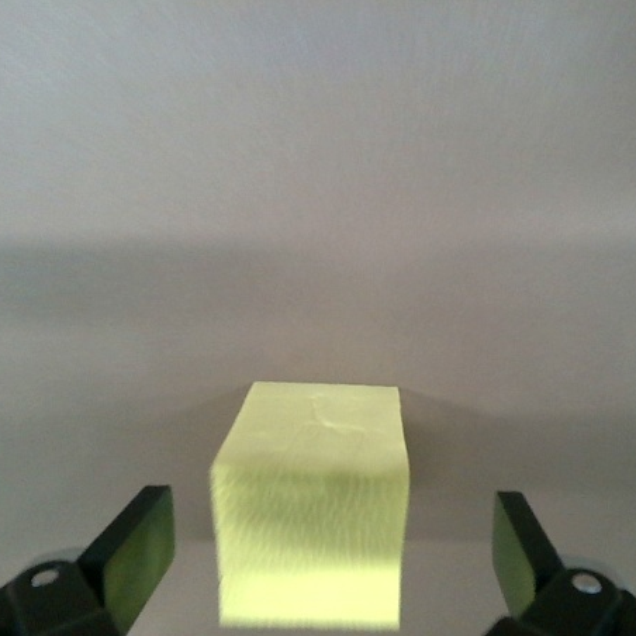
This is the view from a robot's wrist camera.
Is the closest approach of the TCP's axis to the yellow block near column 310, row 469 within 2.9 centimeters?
Yep

